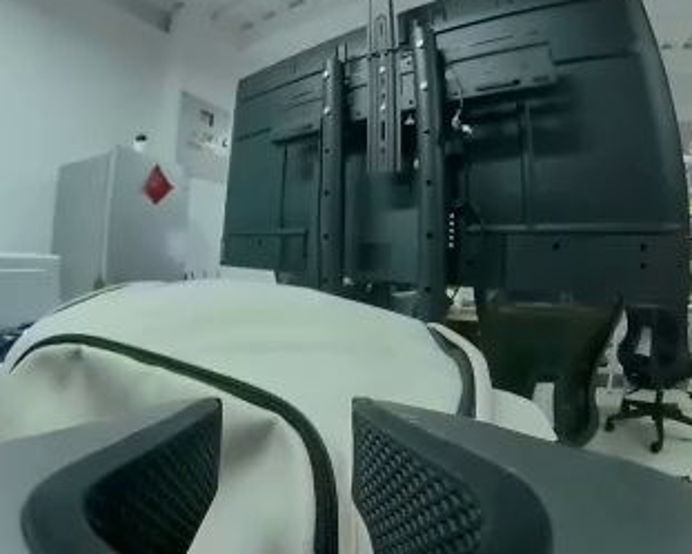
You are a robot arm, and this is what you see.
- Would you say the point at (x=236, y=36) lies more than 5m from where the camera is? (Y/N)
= N
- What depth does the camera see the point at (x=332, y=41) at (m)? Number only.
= 0.839
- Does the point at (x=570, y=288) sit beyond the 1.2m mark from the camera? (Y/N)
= N
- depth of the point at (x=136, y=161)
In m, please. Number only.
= 1.310
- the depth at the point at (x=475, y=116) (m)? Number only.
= 0.629
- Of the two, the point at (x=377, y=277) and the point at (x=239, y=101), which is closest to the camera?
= point at (x=377, y=277)
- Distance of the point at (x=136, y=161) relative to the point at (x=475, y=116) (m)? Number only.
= 1.430
